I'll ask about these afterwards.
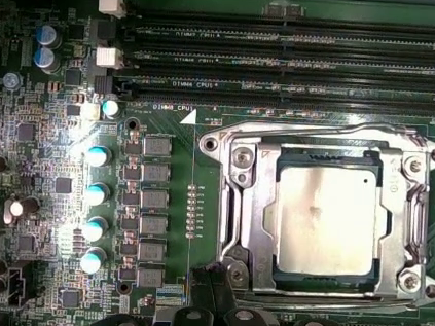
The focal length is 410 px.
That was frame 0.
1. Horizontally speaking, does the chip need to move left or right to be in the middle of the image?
Right.
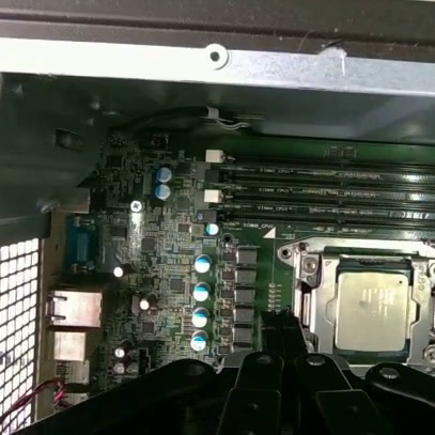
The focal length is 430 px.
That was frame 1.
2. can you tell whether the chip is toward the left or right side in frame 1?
Right.
